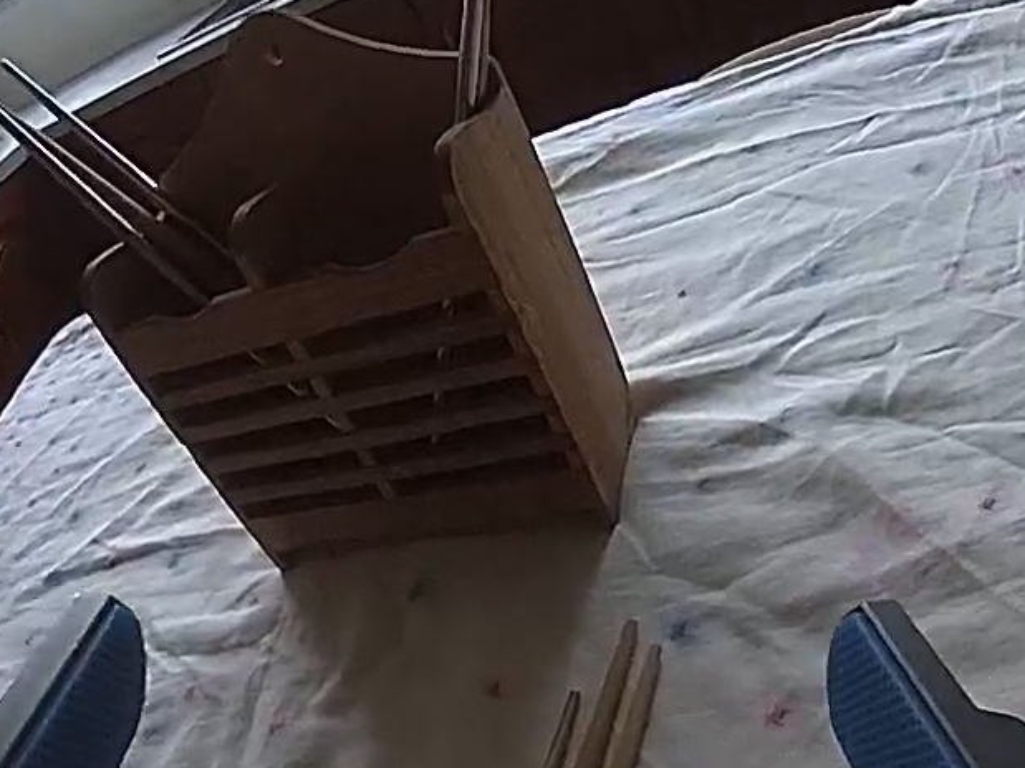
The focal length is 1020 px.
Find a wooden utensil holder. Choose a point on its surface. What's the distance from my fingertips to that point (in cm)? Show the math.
Where the fingertips would meet: at (488, 613), depth ≈ 12.9 cm
Wooden utensil holder: at (408, 371), depth ≈ 31.5 cm
Forward = object depth - fingertip depth = 31.5 - 12.9 = 18.6 cm
Right of the fingertips ≈ -2.3 cm
Down from the fingertips ≈ -2.4 cm
Distance = √(forward² + right² + down²) = √(18.6² + (-2.3)² + (-2.4)²) = 18.9 cm
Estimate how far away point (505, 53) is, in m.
1.45
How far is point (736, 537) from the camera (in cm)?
30.0
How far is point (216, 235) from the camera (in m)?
0.37
